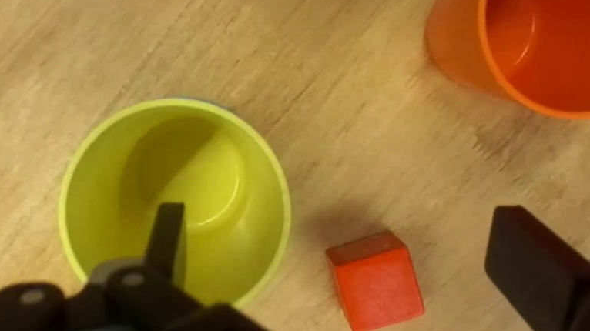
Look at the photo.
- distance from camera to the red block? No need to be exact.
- That's 11 in.
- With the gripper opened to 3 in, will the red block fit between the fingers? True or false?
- True.
